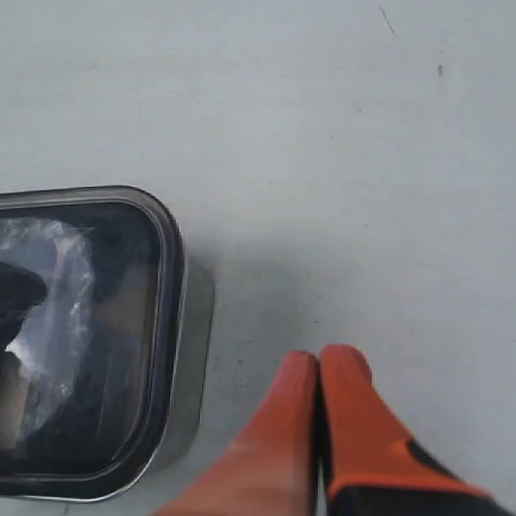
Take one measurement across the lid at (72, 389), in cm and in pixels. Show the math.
Real size ≈ 15.4 cm
Edge pixels: (72, 190), (72, 498)
Apparent size = 498 - 190 = 308 px
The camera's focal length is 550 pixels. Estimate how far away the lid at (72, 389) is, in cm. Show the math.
Distance from the camera = focal length * real size / apparent size = 550 * 15.4 / 308 = 27.5 cm
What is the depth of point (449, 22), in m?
0.39
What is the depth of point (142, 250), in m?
0.28
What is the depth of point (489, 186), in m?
0.34
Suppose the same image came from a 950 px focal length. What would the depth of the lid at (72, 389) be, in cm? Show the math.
Distance from the camera = focal length * real size / apparent size = 950 * 15.4 / 308 = 47.5 cm
